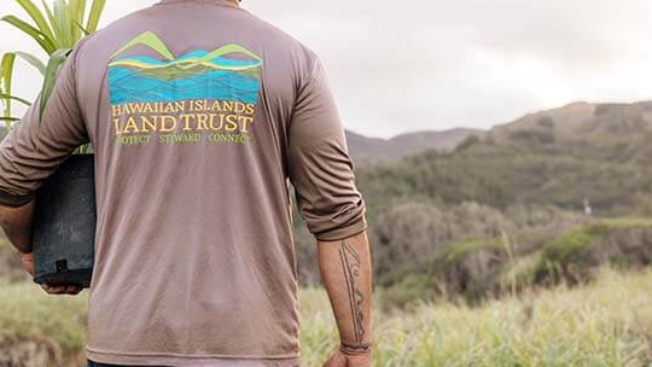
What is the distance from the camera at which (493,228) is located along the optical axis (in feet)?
77.3

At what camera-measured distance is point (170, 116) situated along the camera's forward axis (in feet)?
8.75

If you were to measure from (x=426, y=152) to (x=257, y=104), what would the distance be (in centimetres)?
3928

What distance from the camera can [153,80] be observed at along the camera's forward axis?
2677 millimetres

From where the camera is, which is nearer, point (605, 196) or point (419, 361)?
point (419, 361)

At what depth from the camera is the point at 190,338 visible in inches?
103

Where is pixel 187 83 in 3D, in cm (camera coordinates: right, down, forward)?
(-38, -27, 267)

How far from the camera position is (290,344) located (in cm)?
274

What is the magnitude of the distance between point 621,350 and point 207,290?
3.77 m

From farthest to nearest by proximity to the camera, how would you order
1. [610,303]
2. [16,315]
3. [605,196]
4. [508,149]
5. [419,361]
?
[508,149] → [605,196] → [16,315] → [610,303] → [419,361]

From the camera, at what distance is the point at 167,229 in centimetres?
265

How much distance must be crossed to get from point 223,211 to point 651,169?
39.1 m

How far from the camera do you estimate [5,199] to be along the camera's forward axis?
3052 millimetres

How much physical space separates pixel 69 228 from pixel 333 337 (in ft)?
13.6

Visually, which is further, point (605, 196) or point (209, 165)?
point (605, 196)

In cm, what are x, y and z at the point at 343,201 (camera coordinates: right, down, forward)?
(5, 5, 280)

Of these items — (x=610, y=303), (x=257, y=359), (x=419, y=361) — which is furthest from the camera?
(x=610, y=303)

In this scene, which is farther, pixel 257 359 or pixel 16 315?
pixel 16 315

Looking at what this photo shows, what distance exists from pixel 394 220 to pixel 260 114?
19.9m

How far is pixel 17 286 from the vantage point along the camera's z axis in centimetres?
1393

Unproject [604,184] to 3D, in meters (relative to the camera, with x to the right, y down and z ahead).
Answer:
(11.15, 0.02, 39.05)

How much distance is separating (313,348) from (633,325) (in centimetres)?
227

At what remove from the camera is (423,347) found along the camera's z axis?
5.79 metres
